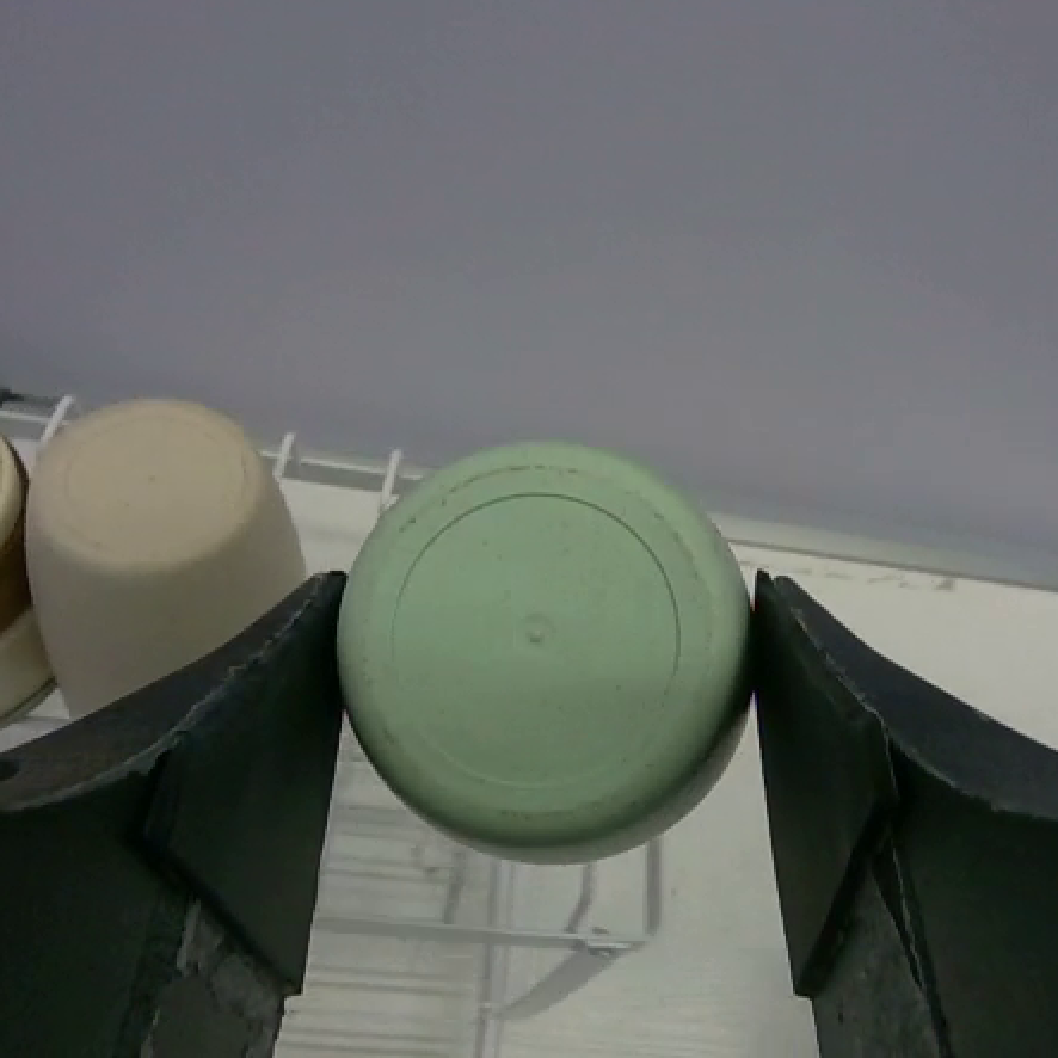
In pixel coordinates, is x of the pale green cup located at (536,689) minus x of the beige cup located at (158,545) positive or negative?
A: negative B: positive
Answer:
B
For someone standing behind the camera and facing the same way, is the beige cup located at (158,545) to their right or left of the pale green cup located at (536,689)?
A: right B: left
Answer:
B
